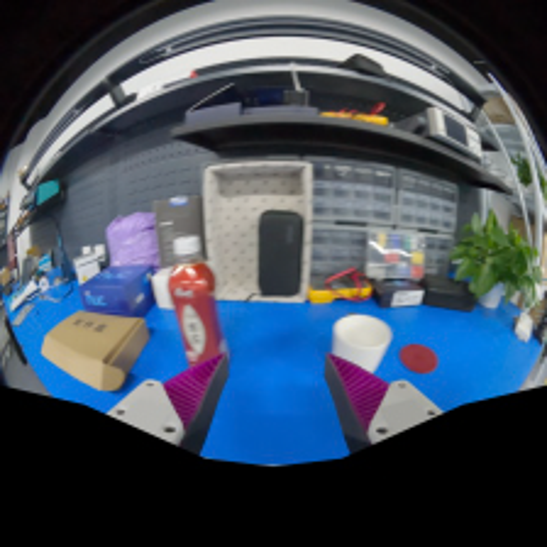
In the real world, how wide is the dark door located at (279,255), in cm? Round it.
10
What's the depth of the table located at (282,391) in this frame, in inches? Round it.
11
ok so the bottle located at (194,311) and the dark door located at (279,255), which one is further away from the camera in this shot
dark door
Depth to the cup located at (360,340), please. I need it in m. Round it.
0.32
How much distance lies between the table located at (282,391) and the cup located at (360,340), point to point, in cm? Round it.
15
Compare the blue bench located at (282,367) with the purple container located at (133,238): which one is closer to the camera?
blue bench
